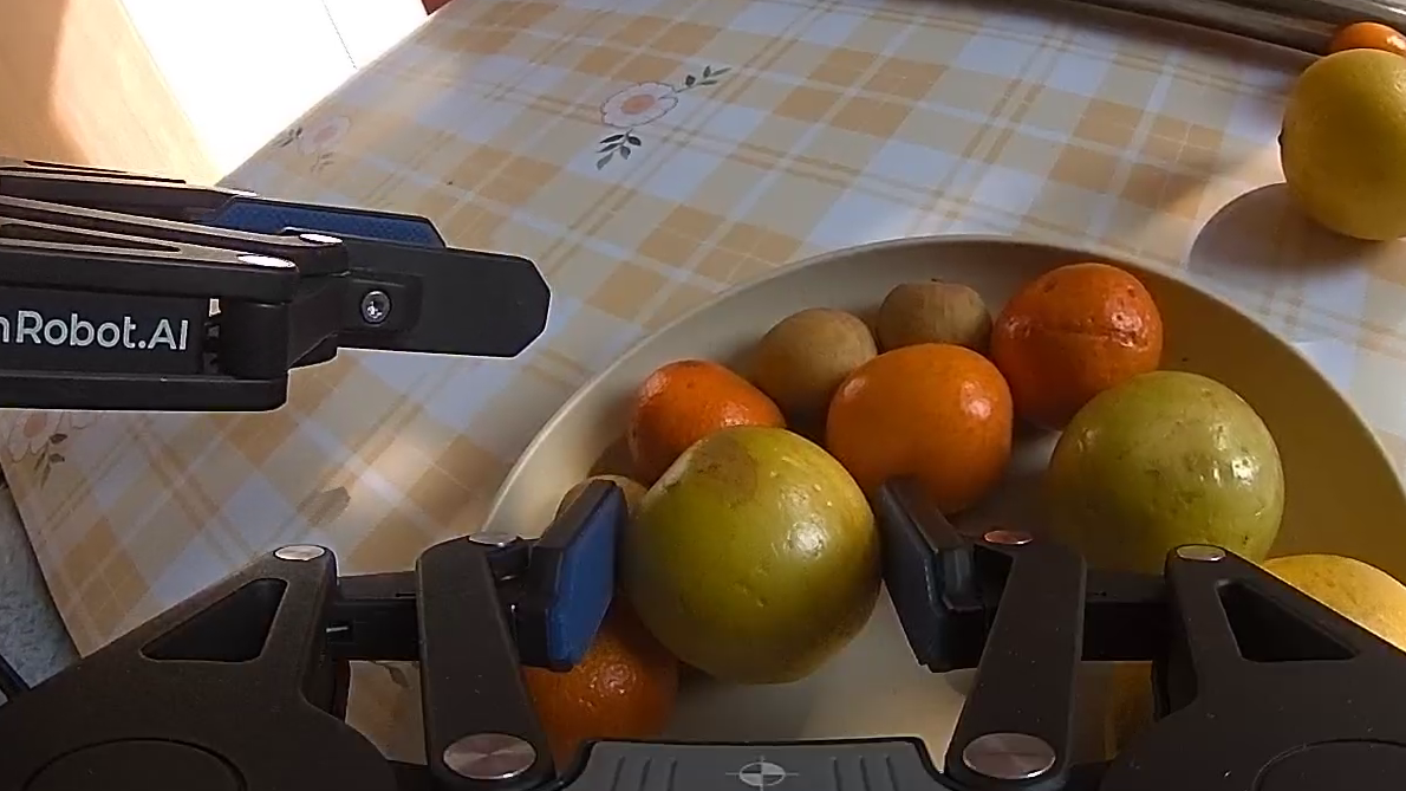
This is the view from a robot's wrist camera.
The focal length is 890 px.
If the camera were pointing due south, would the round green-yellow fruit @ <757, 546> be west or east of the yellow citrus? Format: JSON
=> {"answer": "east"}
If the photo were rotated 180 degrees, would the round green-yellow fruit @ <757, 546> be to the right or left of the yellow citrus? Format: JSON
=> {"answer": "right"}
Dragging both straight at the camera, does the round green-yellow fruit @ <757, 546> reach it after the yellow citrus? Format: JSON
=> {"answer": "no"}
